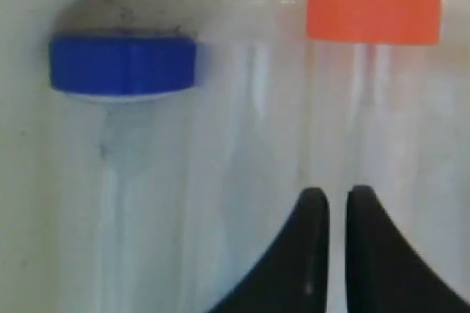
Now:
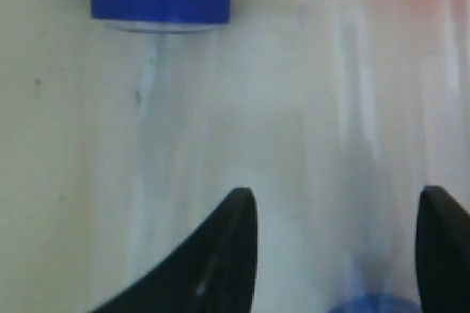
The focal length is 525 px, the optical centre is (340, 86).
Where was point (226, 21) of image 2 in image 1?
moved
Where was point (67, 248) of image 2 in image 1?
[77, 266]
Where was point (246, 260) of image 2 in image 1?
on the gripper
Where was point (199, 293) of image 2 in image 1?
on the gripper
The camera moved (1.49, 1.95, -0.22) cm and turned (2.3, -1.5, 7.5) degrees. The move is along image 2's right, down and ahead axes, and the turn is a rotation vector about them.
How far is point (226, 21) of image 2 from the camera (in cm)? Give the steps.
Same point in image 1: it moved, so can't triangulate
Depth: about 13.6 cm
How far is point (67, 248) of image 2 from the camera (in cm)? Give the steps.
Same point in image 1: (77, 266)
Lens distortion: small
Without the rotation = (77, 266) rotated by (-2.3, 1.5, -7.5) degrees = (117, 320)
Disparity in y = 320 - 248 = 72 px
Pixels from centre = 320 - 86 = 234 px
Depth = (focal length * move down - pixels from centre * move ahead) / disparity = (525 * 1.95 - 234 * (-0.22)) / 72 = (1023.75 - (-51.48)) / 72 = 1075.23 / 72 = 14.9 cm
